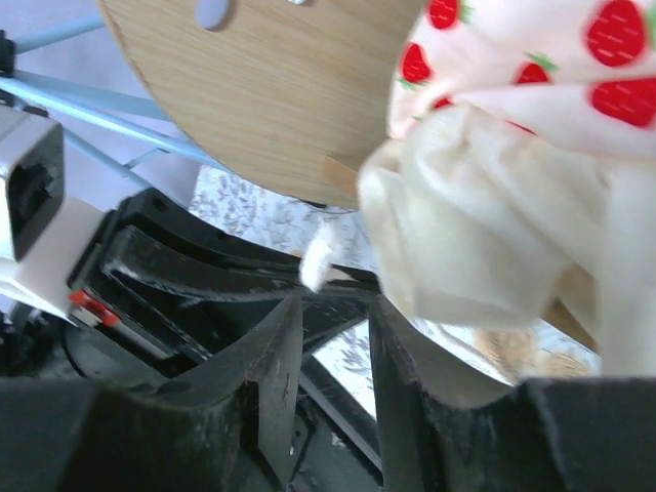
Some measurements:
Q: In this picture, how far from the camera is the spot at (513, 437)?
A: Approximately 36 millimeters.
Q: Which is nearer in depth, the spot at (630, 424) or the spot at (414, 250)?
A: The spot at (630, 424).
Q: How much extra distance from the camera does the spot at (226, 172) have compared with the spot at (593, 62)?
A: Approximately 450 millimeters.
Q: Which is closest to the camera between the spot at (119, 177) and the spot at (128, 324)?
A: The spot at (128, 324).
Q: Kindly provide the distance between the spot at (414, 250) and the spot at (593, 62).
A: Approximately 79 millimeters.
